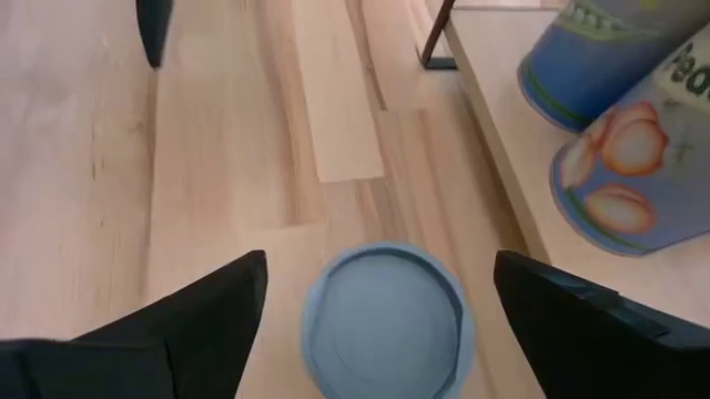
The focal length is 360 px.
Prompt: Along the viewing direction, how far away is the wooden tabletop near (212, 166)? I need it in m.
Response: 0.210 m

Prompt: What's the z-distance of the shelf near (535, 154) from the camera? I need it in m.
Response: 0.193 m

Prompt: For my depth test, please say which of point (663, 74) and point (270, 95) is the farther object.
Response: point (270, 95)

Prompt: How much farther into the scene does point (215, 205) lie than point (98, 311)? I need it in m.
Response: 0.032 m

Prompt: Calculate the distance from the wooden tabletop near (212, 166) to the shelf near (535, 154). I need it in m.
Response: 0.181 m

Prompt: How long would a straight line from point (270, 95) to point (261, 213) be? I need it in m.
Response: 0.085 m

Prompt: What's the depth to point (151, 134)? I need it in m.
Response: 0.213 m

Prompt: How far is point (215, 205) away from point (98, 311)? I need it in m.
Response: 0.074 m

